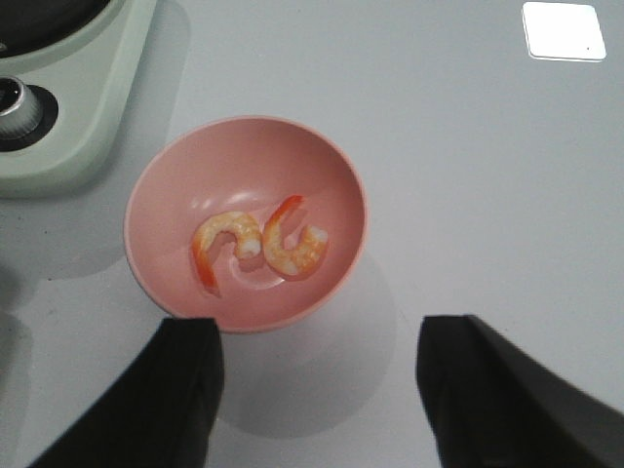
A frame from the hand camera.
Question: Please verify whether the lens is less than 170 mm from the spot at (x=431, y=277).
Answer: no

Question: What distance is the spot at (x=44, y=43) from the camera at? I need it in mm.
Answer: roughly 323 mm

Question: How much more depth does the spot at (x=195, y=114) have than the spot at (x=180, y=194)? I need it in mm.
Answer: roughly 73 mm

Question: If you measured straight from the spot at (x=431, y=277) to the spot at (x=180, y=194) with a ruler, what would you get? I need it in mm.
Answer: roughly 170 mm

